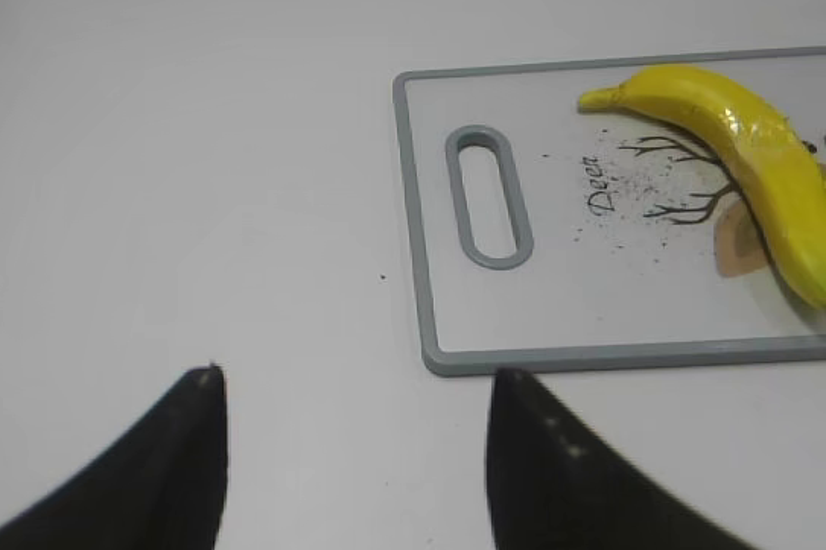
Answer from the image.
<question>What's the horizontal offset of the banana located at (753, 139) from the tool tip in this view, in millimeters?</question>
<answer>Right 222 mm</answer>
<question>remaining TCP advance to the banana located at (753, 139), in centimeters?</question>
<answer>About 30.6 cm</answer>
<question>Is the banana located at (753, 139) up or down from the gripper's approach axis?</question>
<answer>Down</answer>
